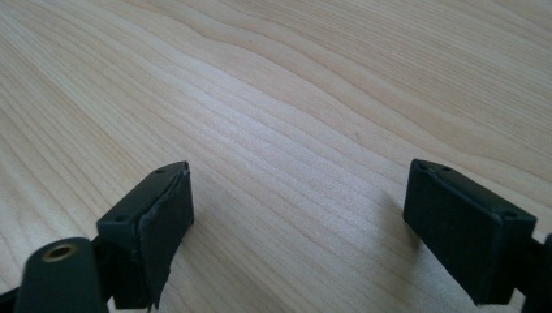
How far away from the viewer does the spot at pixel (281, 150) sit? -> 11.6cm
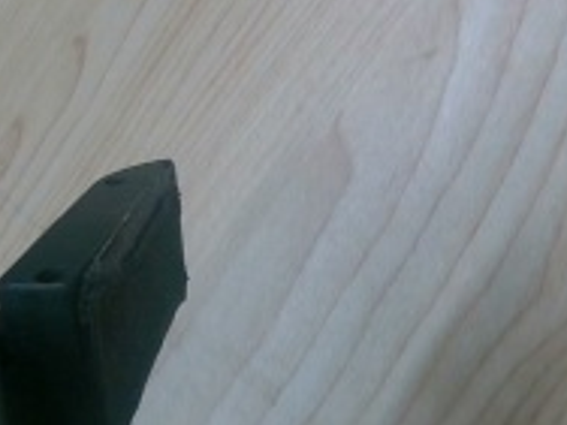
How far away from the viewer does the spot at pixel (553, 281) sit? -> 13.9cm
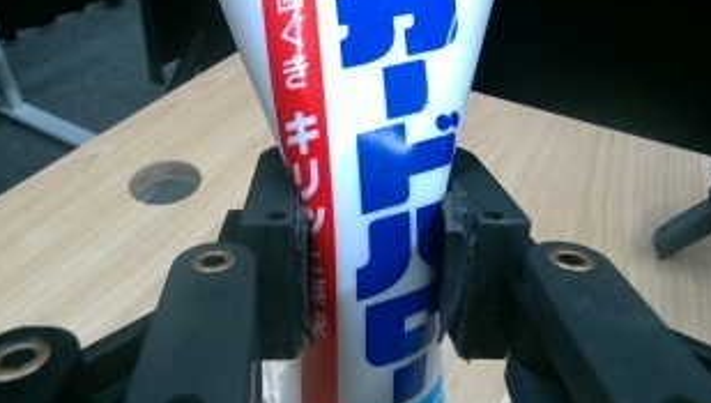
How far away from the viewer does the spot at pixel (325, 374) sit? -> 9.6cm
